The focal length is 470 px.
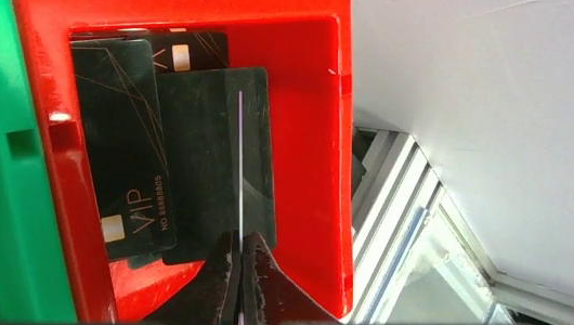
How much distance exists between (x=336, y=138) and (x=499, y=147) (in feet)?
0.606

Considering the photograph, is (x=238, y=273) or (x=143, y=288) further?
(x=143, y=288)

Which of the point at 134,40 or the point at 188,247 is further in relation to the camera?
the point at 188,247

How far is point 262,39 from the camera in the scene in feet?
0.655

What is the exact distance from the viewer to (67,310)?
0.119 meters

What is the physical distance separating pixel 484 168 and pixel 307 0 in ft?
0.814

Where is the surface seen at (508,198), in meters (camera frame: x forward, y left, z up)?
(0.388, -0.176, -0.029)

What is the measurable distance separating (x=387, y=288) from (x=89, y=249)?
31.3cm

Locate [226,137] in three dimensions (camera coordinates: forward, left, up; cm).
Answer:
(20.0, 2.6, 1.1)

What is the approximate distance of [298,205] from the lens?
21.3 cm

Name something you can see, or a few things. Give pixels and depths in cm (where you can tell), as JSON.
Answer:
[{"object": "red bin", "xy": [344, 137], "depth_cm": 19.3}, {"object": "thin card", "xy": [240, 169]}]

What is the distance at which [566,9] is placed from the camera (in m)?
0.210

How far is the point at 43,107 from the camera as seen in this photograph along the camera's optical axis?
0.352 feet

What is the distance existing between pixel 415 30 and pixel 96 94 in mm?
179

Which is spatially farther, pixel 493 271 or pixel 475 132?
pixel 493 271

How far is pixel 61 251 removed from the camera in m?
0.116

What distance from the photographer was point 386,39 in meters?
0.290

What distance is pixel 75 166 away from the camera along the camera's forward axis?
114 millimetres
